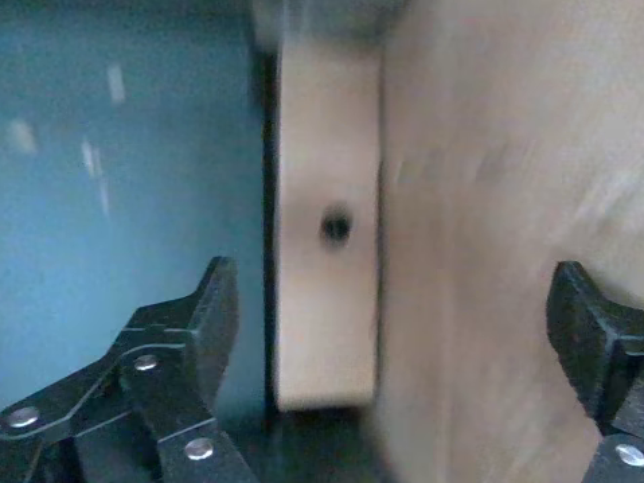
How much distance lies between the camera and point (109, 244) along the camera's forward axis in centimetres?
33.0

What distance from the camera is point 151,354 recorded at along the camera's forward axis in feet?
0.372

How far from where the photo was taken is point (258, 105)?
1.092 feet

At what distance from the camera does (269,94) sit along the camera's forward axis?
0.326 metres

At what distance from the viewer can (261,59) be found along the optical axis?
327 mm

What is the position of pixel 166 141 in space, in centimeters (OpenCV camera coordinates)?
(-8.5, -5.4, 32.8)

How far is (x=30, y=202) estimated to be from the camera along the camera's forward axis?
12.71 inches

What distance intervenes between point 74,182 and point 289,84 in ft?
0.418

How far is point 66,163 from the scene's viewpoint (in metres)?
0.323

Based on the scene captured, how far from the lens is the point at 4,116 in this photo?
0.315 metres

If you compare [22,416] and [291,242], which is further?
[291,242]

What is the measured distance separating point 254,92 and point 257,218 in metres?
0.070

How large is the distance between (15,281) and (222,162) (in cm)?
12.8

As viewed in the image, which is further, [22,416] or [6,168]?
[6,168]

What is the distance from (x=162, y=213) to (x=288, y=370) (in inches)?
4.41

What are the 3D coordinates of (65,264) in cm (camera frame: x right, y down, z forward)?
(-13.9, 1.3, 32.8)

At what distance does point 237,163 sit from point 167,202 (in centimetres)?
4.4

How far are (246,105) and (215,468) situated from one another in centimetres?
27.3

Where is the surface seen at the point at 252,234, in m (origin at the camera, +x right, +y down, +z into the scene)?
(-0.040, -0.004, 0.340)

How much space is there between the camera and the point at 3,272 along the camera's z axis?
0.324 m
